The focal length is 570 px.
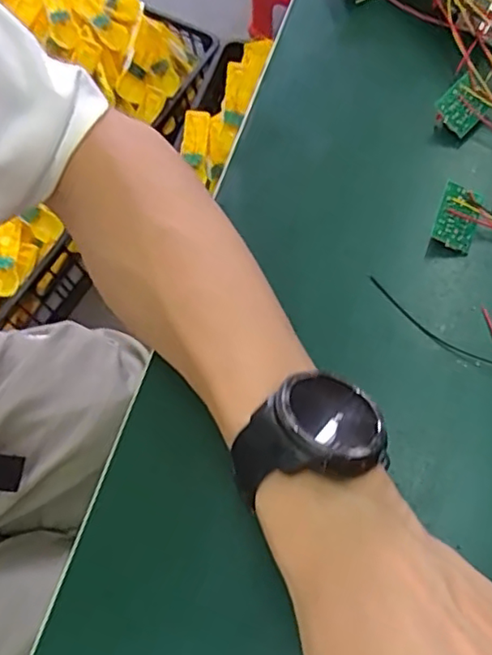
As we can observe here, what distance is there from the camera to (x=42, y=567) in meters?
0.430

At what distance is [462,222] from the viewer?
0.317 meters

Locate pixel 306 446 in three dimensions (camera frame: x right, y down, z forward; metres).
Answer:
(0.024, 0.044, 0.204)

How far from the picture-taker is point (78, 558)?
293 millimetres

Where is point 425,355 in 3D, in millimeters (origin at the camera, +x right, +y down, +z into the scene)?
(102, 17, 303)

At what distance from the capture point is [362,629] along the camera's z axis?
0.181 m

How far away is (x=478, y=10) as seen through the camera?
14.62 inches

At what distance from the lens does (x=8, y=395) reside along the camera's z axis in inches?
18.20

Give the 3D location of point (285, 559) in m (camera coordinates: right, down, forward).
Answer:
(0.016, 0.087, 0.205)

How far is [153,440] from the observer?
11.88 inches

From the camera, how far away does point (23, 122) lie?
296mm

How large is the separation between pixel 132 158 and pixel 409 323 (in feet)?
0.532

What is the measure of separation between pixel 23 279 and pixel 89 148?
0.867 metres

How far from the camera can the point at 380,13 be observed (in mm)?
410

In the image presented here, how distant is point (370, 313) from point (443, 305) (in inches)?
1.64
